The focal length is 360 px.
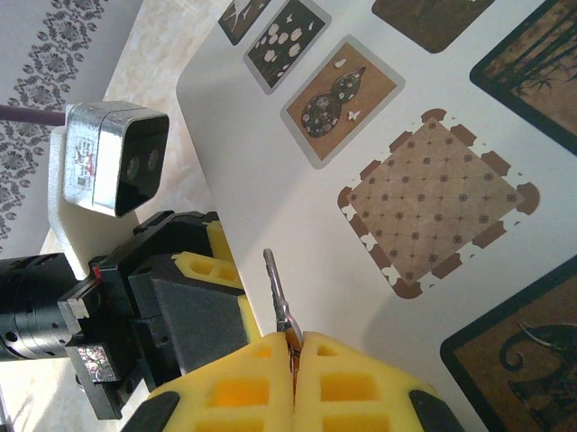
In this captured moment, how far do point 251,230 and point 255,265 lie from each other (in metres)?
0.014

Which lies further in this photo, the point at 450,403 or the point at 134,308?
the point at 134,308

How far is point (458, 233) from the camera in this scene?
8.3cm

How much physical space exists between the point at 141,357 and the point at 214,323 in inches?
1.63

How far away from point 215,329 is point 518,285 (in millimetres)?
107

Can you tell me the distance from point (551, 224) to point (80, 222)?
16.4 centimetres

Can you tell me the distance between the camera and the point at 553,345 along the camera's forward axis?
0.066m

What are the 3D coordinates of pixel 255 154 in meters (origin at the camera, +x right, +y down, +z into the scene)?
(-0.013, -0.026, 0.143)

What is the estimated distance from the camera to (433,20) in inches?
4.14

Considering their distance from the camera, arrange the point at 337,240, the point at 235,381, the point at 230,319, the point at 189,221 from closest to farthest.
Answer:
the point at 235,381 < the point at 337,240 < the point at 230,319 < the point at 189,221

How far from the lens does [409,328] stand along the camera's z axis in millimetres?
85

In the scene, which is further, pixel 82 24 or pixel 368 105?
pixel 82 24

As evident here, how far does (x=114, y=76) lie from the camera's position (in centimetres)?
58.3

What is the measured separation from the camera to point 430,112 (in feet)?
0.314

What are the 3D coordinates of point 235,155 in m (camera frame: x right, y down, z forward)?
(-0.023, -0.028, 0.152)

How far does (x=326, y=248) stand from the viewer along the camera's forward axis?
4.23 inches

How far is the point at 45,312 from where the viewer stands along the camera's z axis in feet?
0.545

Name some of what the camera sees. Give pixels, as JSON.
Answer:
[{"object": "key", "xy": [275, 288]}]
